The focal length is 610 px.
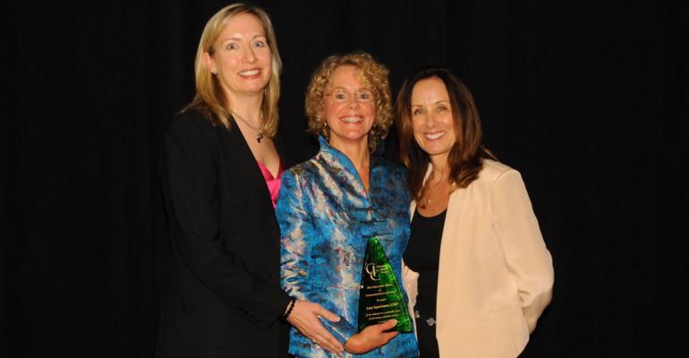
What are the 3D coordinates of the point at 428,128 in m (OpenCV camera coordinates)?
(0.28, -0.17, 2.05)

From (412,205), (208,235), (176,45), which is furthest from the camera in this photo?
(176,45)

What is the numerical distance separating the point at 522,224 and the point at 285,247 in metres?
0.72

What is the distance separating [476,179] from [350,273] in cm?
50

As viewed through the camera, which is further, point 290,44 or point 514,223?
point 290,44

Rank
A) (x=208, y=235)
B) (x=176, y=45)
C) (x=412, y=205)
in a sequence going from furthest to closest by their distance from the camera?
(x=176, y=45)
(x=412, y=205)
(x=208, y=235)

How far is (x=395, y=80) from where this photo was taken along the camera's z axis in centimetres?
282

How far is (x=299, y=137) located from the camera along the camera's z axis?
2771 millimetres

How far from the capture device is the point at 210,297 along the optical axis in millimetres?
1883

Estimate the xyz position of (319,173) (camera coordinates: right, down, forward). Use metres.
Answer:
(-0.08, -0.02, 1.93)

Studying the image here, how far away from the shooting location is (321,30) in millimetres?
2756

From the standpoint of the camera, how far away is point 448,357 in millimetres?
1896

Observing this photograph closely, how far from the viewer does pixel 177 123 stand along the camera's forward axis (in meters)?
1.87

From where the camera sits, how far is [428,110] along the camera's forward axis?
6.79 feet

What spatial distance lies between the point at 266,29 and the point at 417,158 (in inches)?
28.3

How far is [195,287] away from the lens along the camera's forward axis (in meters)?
1.89

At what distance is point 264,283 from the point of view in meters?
1.81

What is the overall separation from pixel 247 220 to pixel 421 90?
2.40 feet

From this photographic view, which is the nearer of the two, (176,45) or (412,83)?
(412,83)

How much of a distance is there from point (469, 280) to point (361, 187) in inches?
17.4

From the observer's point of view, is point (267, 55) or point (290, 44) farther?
point (290, 44)

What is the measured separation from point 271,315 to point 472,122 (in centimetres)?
90

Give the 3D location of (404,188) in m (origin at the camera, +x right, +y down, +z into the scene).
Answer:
(0.21, 0.03, 2.12)
